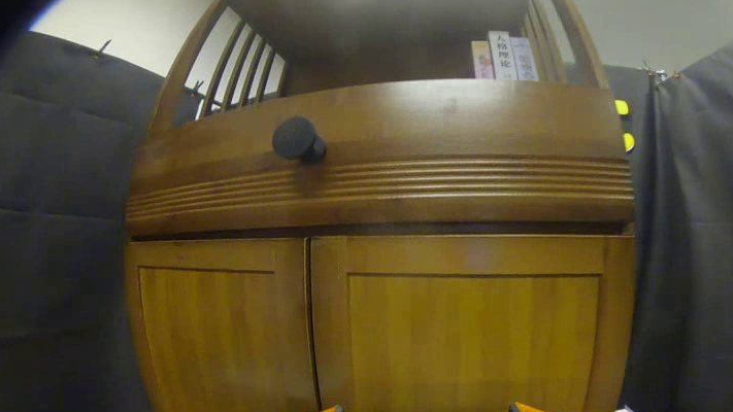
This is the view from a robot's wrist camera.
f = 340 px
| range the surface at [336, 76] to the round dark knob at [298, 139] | 54.9 cm. |
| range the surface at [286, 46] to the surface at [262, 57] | 6.7 cm. |
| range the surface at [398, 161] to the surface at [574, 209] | 14.9 cm. |
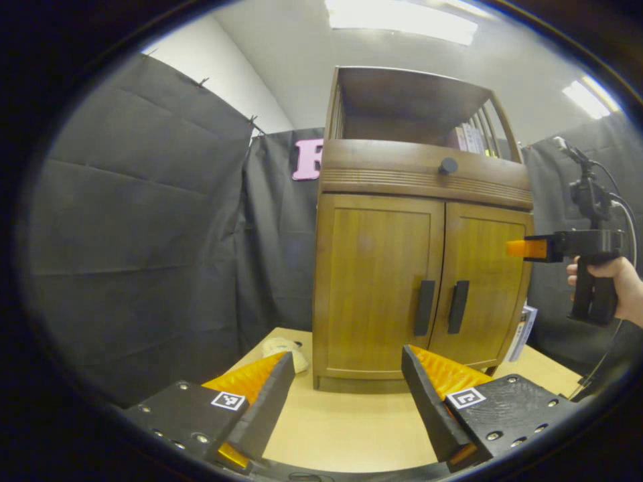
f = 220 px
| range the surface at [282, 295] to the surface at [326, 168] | 103.9 cm. |
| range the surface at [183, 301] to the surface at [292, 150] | 131.4 cm. |
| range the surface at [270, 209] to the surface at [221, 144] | 62.4 cm. |
